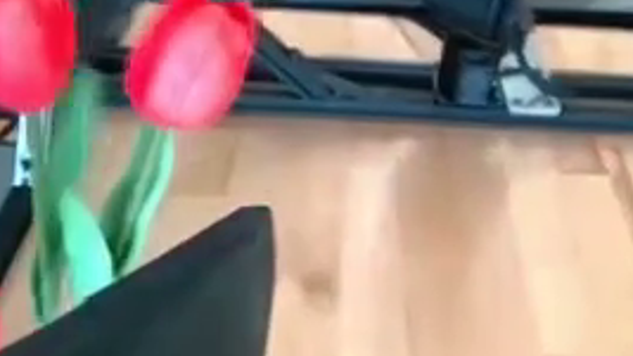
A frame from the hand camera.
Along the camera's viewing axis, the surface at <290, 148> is 0.70 m out.
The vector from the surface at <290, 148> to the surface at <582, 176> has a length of 0.26 m.
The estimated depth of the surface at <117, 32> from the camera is 0.27 m.
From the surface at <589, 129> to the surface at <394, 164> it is 0.20 m.
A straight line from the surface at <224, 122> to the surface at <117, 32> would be 0.45 m long.
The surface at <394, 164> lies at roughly 0.68 m from the camera.
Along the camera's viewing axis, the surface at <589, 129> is 0.71 m out.
